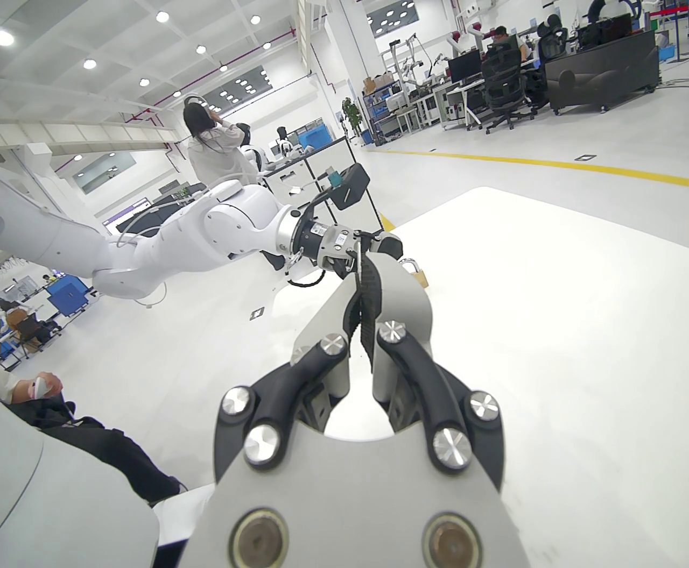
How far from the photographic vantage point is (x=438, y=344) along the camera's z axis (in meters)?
0.323

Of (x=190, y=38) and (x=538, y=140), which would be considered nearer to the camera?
(x=538, y=140)

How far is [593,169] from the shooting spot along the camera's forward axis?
1.776 metres

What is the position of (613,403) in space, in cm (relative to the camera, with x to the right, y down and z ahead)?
(21.4, 11.0, 19.3)

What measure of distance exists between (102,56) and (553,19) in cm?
642.6

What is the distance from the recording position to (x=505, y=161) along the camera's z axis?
2.642 metres

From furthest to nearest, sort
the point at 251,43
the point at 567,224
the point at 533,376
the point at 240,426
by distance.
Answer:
the point at 251,43
the point at 567,224
the point at 533,376
the point at 240,426

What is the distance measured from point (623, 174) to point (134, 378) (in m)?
4.225

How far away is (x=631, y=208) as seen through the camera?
4.266 feet

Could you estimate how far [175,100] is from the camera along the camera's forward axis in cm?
565.3

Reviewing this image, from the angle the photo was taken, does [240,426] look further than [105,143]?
No

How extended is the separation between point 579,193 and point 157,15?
573.7 cm

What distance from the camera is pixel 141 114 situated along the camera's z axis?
5547 mm

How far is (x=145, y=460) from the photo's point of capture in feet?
2.941

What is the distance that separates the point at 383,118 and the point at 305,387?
6.544 meters

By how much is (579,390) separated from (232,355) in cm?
208.8

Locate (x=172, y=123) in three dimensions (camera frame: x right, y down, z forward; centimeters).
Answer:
(-418.5, -341.9, 577.6)

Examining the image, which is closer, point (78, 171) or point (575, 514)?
point (575, 514)

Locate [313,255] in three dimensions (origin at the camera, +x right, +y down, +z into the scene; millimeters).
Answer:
(-53, -21, 386)

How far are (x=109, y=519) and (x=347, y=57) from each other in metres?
6.533

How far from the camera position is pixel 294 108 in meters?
5.851

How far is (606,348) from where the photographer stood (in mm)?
229

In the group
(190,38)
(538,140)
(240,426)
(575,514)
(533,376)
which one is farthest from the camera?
(190,38)
